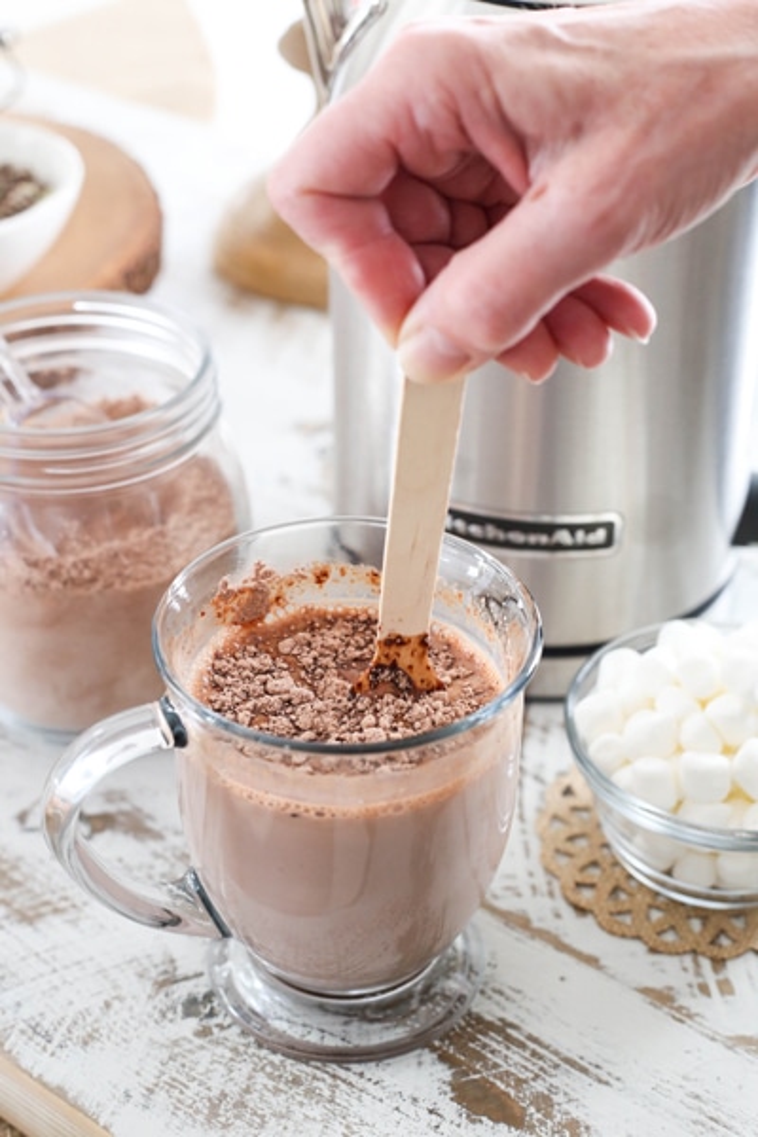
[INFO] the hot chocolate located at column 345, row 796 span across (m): 0.086
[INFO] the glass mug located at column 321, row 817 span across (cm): 12.0
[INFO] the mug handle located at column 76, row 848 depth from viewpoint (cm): 62.4
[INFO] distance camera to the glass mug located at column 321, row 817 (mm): 590
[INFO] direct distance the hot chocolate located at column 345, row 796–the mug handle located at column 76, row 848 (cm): 8.1
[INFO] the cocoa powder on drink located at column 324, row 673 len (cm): 7.4
